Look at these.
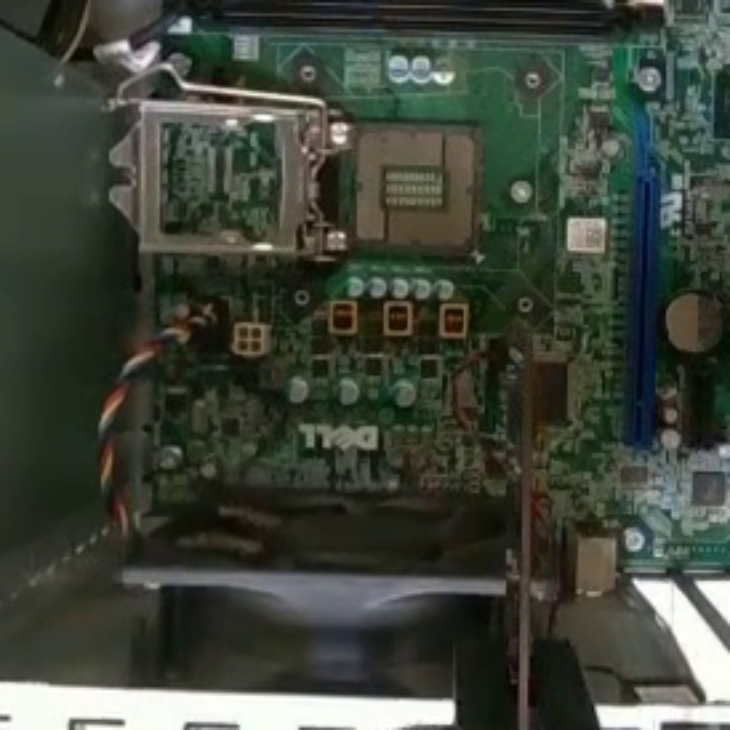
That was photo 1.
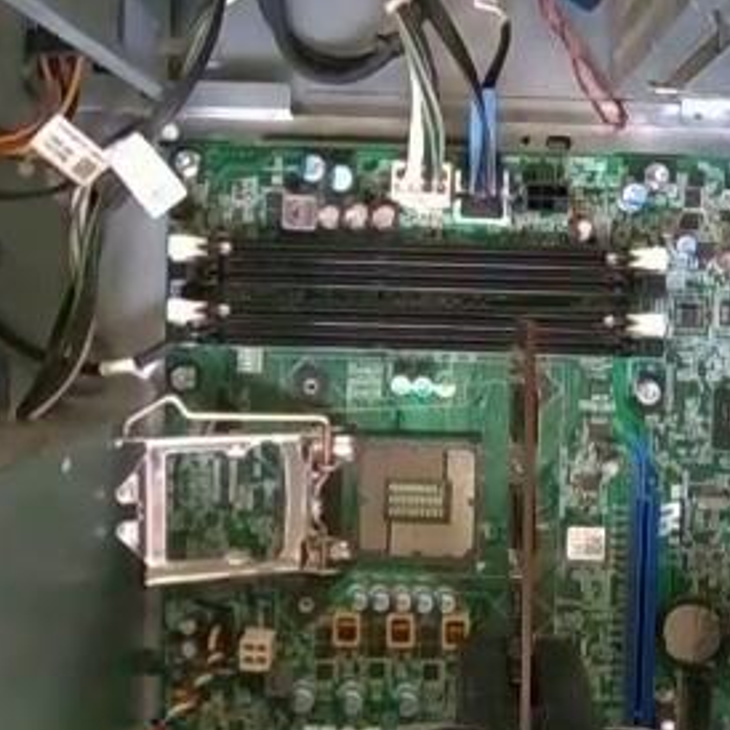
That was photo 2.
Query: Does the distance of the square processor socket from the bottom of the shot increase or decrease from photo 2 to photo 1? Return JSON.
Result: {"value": "increase"}
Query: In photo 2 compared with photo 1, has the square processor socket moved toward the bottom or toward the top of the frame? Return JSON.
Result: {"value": "toward the bottom"}
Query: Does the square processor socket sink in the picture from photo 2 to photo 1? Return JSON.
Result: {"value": "no"}
